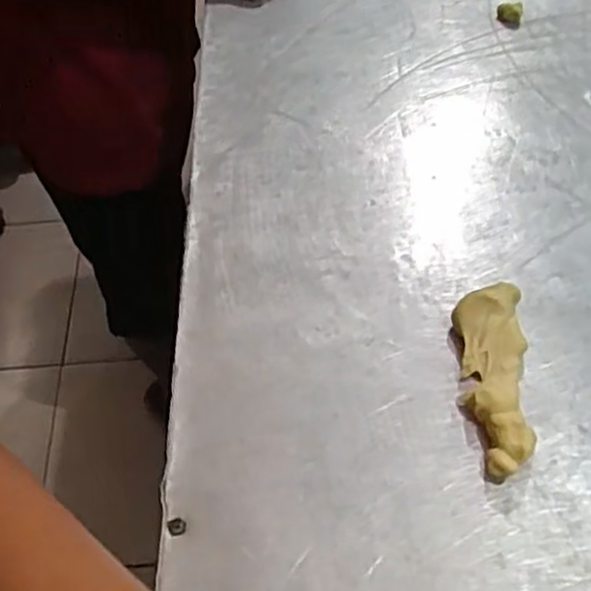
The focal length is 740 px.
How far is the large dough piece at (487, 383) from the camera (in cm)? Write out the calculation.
Edges: (482, 287), (503, 481)
Actual size ≈ 12.9 cm
Size in the image = √((503 − 482)² + (481 − 287)²) = 195 px
Depth = focal length × actual size / size in the image = 740 × 12.9 / 195 = 49.0 cm
